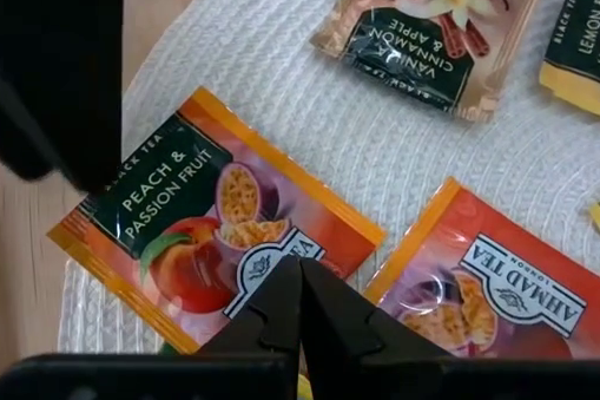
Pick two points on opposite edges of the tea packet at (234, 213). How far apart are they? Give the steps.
Real size ≈ 5.7 cm
Edges: (143, 318), (285, 157)
Apparent size = √((285 − 143)² + (318 − 157)²) = 215 px
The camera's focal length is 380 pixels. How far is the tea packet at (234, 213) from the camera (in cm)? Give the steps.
Depth = focal length × real size / apparent size = 380 × 5.7 / 215 = 10.1 cm
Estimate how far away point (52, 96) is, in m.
0.08
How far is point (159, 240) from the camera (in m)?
0.10
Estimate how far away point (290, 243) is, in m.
0.10
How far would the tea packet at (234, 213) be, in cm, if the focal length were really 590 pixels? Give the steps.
Depth = focal length × real size / apparent size = 590 × 5.7 / 215 = 15.6 cm
